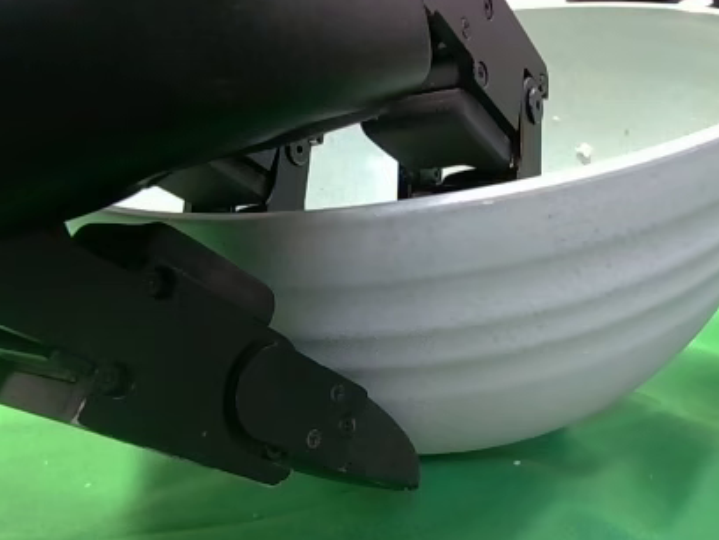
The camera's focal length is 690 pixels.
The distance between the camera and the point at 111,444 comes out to 205 millimeters.
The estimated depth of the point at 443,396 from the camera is 143 millimeters.
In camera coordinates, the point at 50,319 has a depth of 87 millimeters.
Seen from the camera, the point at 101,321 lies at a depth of 92 millimeters.
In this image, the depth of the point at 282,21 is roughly 82 millimeters.
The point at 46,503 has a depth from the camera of 170 millimeters.
